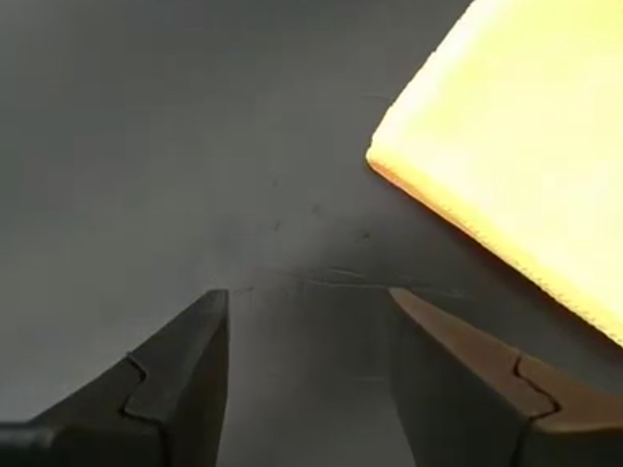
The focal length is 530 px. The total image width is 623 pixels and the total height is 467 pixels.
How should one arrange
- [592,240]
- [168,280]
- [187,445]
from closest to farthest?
[187,445] < [592,240] < [168,280]

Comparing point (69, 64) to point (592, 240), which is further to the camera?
point (69, 64)

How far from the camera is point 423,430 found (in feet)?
0.289

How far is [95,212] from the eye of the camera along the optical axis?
0.209 m

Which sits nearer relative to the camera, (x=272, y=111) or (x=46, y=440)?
(x=46, y=440)

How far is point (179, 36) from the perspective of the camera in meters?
0.208

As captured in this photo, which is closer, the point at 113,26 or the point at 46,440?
the point at 46,440

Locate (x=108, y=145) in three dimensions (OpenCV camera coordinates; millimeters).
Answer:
(-84, -36, 210)

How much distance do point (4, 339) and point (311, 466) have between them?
0.137 m

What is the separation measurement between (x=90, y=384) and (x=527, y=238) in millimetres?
152

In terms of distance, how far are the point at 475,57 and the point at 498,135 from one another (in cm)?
2.7

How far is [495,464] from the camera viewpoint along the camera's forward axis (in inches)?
2.67

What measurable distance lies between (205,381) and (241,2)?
172 millimetres

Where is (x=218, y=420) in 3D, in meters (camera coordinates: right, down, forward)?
(-0.016, 0.033, 0.091)

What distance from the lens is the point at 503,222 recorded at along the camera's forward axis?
7.08 inches

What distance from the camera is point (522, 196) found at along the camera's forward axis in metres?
0.180

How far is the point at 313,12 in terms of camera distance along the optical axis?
203 millimetres

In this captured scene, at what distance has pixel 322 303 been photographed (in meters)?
0.199

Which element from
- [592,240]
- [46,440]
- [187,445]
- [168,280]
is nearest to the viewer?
[46,440]

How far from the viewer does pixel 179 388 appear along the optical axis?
0.064 metres

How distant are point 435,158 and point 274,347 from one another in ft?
0.296

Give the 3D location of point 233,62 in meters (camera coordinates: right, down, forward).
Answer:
(-0.031, -0.068, 0.206)

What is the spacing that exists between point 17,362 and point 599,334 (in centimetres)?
22.4
